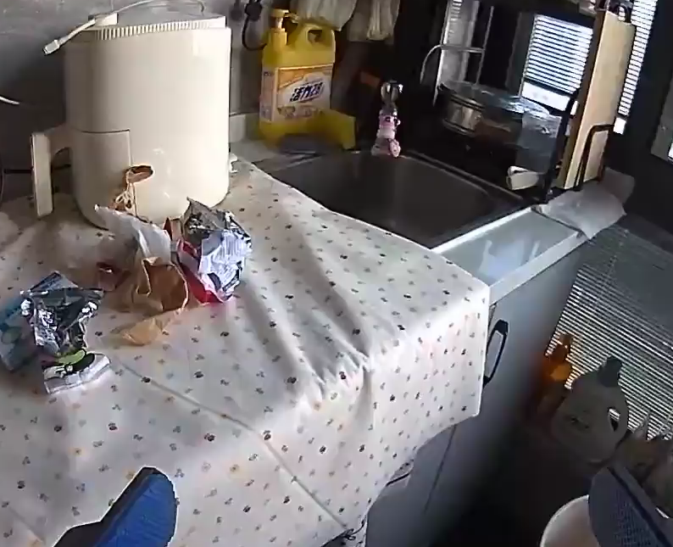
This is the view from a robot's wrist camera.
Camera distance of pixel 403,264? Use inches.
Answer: 23.1 inches
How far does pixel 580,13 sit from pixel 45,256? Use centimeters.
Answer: 83.9 centimeters
